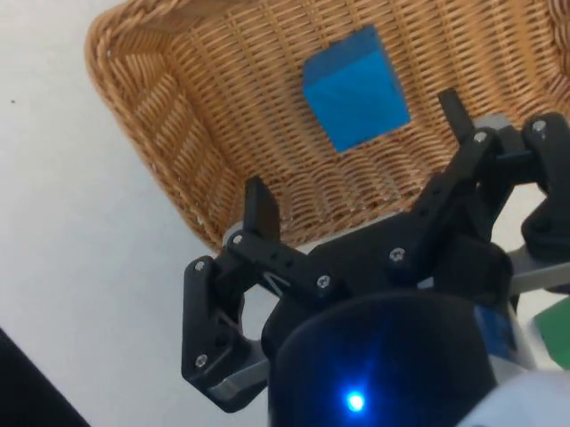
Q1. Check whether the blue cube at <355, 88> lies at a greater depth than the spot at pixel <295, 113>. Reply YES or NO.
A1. NO.

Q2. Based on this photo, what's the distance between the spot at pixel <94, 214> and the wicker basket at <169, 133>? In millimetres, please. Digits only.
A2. 144

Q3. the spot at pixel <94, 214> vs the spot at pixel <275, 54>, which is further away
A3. spot at pixel <94, 214>

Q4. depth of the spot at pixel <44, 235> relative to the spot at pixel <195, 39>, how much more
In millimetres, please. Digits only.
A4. 127

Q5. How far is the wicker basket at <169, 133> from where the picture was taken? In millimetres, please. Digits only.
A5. 371

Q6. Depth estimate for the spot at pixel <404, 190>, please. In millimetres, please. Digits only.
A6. 374

